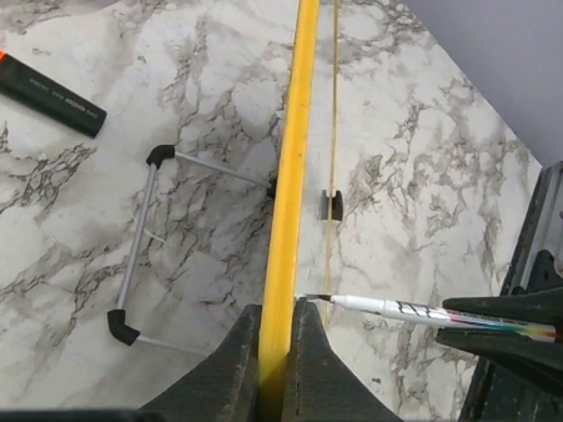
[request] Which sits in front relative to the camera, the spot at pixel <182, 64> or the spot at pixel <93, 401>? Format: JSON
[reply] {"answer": "spot at pixel <93, 401>"}
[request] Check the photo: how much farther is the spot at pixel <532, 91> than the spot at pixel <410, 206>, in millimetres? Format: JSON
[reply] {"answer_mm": 213}
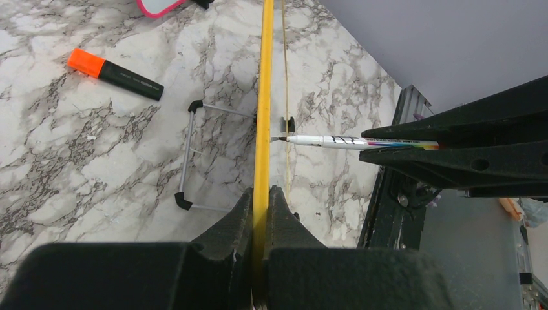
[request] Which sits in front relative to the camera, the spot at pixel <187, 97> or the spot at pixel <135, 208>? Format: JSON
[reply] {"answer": "spot at pixel <135, 208>"}
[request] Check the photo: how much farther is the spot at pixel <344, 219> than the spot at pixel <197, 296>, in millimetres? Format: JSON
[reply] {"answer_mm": 438}
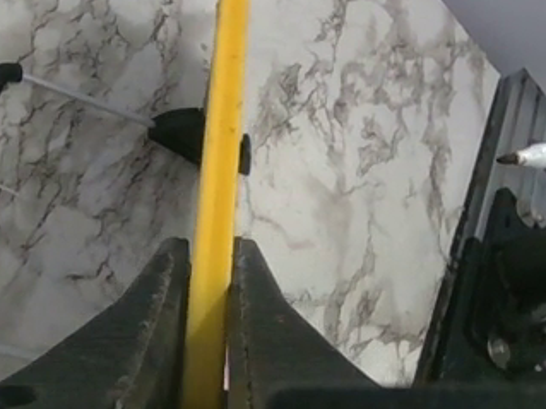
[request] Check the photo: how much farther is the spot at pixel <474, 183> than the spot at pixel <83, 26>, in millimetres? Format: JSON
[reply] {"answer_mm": 274}
